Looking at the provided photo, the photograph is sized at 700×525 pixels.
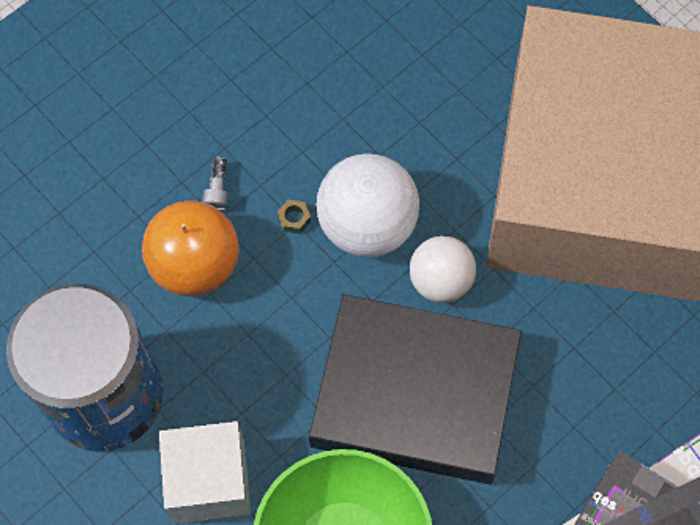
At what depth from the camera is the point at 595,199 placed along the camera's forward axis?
2.832 ft

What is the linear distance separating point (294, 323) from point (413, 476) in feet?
0.417

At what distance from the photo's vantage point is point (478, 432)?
2.845 feet

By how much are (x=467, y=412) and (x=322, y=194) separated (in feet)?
0.544

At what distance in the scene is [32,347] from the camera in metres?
0.806

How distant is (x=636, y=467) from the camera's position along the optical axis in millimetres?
841

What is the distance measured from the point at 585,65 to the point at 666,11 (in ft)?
3.424

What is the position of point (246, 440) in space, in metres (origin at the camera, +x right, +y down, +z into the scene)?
(-0.065, 0.112, 0.897)

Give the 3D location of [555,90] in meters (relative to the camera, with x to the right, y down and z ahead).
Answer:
(0.130, -0.109, 0.891)

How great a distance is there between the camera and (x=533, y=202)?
2.831ft

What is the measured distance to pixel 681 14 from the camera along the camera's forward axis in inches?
74.02

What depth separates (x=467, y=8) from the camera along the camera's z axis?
1009 mm

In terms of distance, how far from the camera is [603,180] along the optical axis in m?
0.868

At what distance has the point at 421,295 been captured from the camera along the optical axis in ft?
3.053

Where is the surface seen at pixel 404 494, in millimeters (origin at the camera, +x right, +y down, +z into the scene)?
(33, 140, 856)
